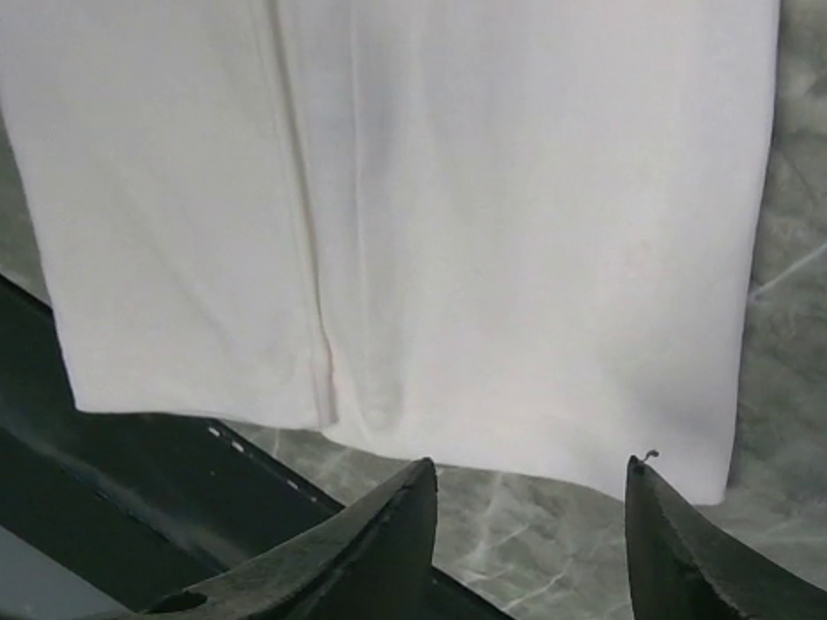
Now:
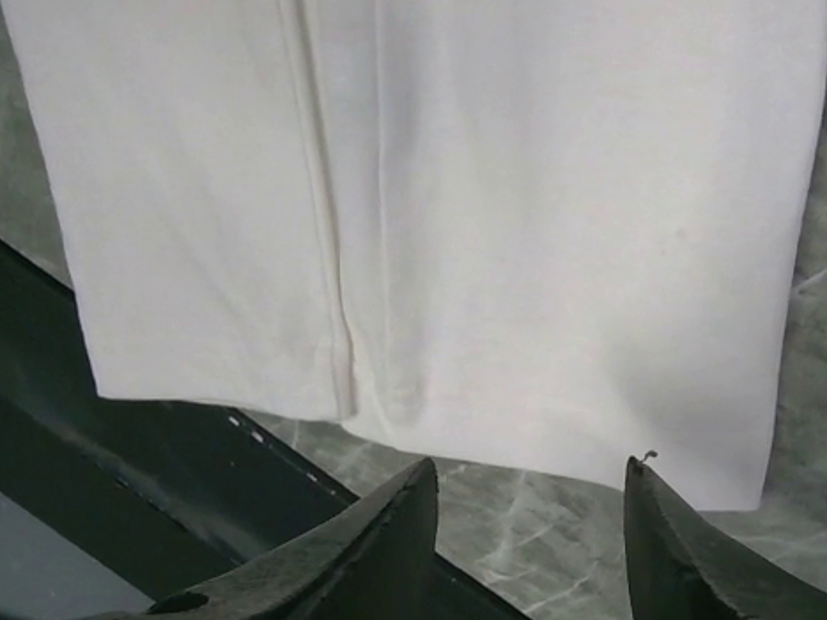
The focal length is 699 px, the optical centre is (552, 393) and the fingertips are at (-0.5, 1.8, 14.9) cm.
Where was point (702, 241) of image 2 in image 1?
[665, 251]
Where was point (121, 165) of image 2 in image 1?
[99, 182]
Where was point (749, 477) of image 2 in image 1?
[714, 472]
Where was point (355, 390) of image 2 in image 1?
[335, 398]
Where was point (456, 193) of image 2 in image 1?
[431, 210]
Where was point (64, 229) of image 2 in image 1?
[41, 245]
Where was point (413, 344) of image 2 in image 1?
[392, 354]
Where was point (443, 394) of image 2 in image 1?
[421, 401]
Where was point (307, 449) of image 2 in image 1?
[287, 457]
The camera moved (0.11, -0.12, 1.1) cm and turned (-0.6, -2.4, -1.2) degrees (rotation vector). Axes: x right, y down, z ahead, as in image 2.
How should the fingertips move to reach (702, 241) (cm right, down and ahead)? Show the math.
Same point in image 1: (665, 251)
Lens distortion: small
Without the rotation = (665, 251) rotated by (0.6, 2.4, 1.2) degrees = (699, 245)
Parallax in y = 245 - 241 = 4 px, too small to triangulate
Depth ~ 19.6 cm
Right of the camera = (x - centre x) * depth / focal length = (702 - 552) * 19.6 / 699 = 4.2 cm
Down from the camera = (y - centre y) * depth / focal length = (241 - 393) * 19.6 / 699 = -4.3 cm
Offset = (right, down, depth) - fingertips = (4.2, -4.3, 19.6) - (-0.5, 1.8, 14.9) = (4.7, -6.1, 4.7) cm
Between the fingers? no
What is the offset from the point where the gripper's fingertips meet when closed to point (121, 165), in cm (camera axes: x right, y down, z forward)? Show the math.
Same point in image 1: (99, 182)
Lens distortion: small
Without the rotation = (99, 182) rotated by (0.6, 2.4, 1.2) degrees = (143, 171)
Parallax in x = 143 - 121 = 22 px
Pixels from centre = 143 - 552 = -409 px
Depth = (focal length * move right - pixels from centre * move ahead) / parallax = (699 * 0.11 - (-409) * 1.1) / 22 = (76.89 - (-449.9)) / 22 = 526.79 / 22 = 23.9 cm
Right of the camera ~ -14.9 cm
Down from the camera ~ -7.9 cm
Offset = (right, down, depth) - fingertips = (-14.9, -7.9, 23.9) - (-0.5, 1.8, 14.9) = (-14.4, -9.7, 9.0) cm
Between the fingers? no
